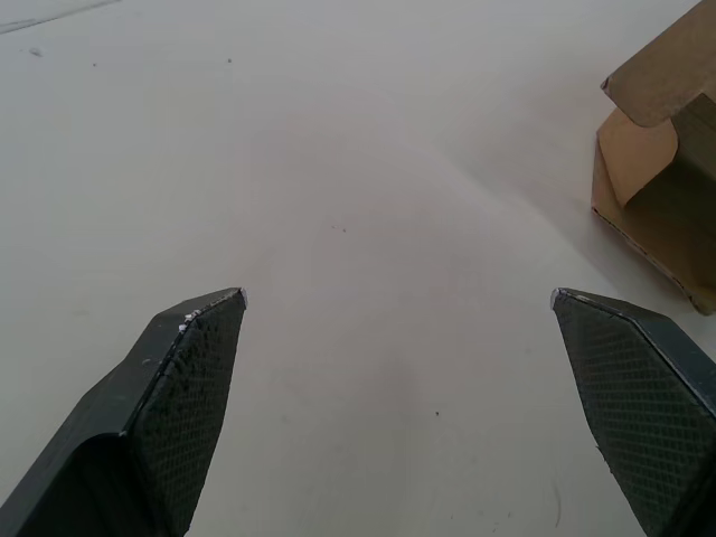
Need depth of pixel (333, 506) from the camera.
Approx. 4.2 in.
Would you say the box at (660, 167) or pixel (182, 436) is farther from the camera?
The box at (660, 167).
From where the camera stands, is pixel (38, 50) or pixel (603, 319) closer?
Pixel (603, 319).
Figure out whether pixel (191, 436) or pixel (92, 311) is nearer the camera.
Pixel (191, 436).
